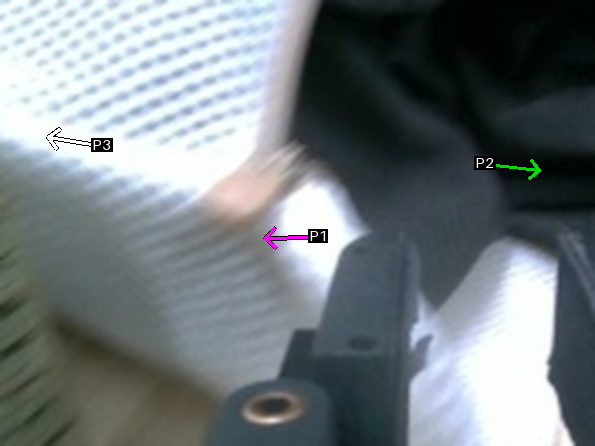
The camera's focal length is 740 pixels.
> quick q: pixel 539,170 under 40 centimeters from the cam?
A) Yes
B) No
A)
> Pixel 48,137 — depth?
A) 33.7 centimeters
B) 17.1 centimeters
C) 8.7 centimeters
B)
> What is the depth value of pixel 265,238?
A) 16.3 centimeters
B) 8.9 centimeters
A)
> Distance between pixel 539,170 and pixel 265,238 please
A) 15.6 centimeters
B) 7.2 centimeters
A)
